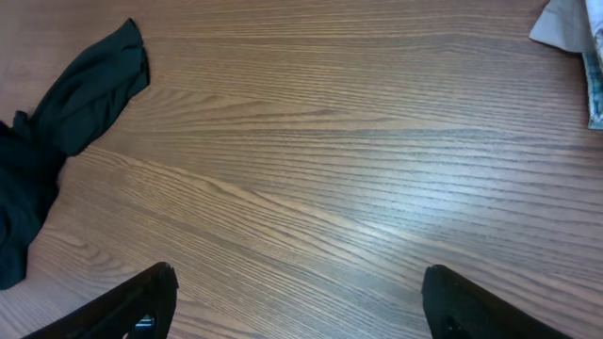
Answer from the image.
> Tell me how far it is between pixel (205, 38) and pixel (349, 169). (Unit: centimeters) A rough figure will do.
~32 cm
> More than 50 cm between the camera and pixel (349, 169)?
nope
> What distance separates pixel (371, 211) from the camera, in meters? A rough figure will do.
~0.34 m
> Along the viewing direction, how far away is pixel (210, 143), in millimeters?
~443 mm
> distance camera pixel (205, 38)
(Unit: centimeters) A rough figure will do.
~48 cm
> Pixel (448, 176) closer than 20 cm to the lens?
nope
